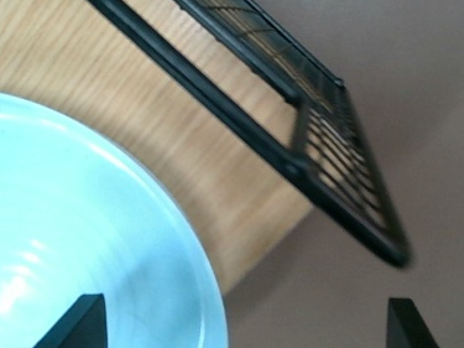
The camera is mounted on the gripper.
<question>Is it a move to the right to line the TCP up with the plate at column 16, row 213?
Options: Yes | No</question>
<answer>No</answer>
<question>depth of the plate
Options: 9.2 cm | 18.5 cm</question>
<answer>18.5 cm</answer>
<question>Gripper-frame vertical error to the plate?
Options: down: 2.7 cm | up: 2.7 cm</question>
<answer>up: 2.7 cm</answer>
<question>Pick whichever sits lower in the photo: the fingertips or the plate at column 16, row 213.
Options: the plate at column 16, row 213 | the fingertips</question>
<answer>the fingertips</answer>
